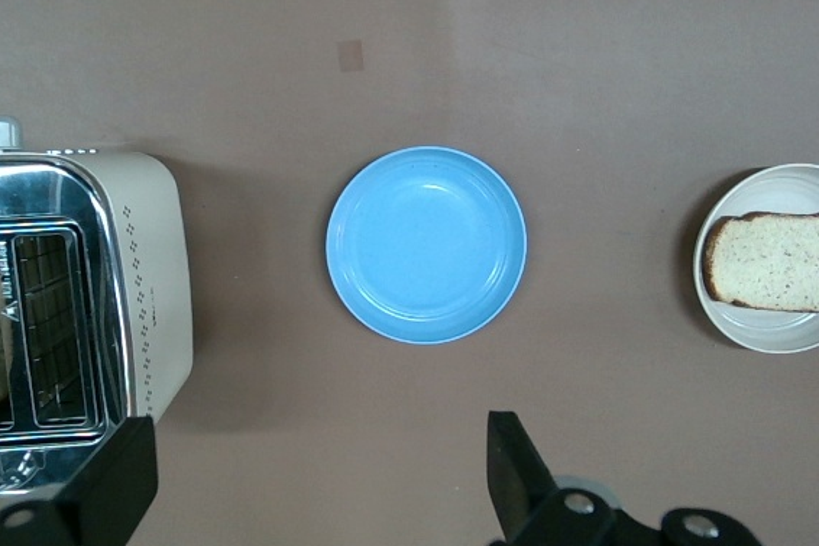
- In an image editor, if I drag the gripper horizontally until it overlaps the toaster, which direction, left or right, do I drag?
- Left
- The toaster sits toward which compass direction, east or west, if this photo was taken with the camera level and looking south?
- East
